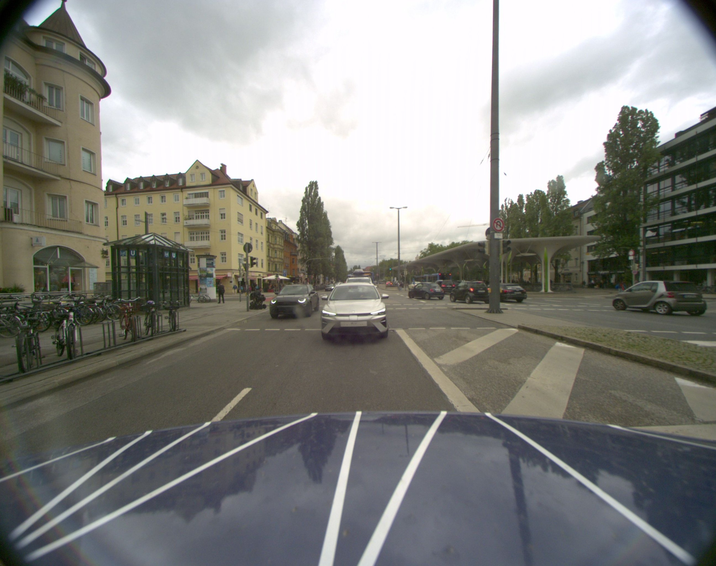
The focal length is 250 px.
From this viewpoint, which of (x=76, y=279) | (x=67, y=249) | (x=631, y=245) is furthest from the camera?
(x=631, y=245)

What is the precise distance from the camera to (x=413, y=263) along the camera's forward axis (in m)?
69.5

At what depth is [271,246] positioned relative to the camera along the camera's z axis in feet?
194

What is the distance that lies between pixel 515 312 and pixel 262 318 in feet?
40.9

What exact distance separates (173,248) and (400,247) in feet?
117

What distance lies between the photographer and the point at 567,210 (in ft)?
179

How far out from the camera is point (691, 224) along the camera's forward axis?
36017 mm

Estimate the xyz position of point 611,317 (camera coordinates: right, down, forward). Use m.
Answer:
(10.87, 1.36, 10.82)

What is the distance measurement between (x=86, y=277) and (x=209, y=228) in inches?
1000

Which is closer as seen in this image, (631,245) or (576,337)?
(576,337)

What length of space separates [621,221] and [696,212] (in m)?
6.94

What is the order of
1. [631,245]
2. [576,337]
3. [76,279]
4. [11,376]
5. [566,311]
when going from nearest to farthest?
[11,376], [576,337], [566,311], [76,279], [631,245]

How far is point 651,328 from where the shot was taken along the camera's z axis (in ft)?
27.0

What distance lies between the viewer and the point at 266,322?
36.1 feet

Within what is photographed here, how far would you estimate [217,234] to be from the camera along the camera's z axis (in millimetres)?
41182

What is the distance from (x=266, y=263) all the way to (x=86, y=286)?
38.2m

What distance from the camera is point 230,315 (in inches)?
519

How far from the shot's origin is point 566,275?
62.0m

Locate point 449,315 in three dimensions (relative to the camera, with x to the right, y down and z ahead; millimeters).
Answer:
(4096, 1359, 11388)

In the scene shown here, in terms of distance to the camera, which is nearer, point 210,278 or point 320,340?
point 320,340

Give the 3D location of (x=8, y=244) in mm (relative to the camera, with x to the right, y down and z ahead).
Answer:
(-20219, -2390, 14490)

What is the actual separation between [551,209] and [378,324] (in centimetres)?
6868

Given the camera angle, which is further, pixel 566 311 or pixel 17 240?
pixel 17 240
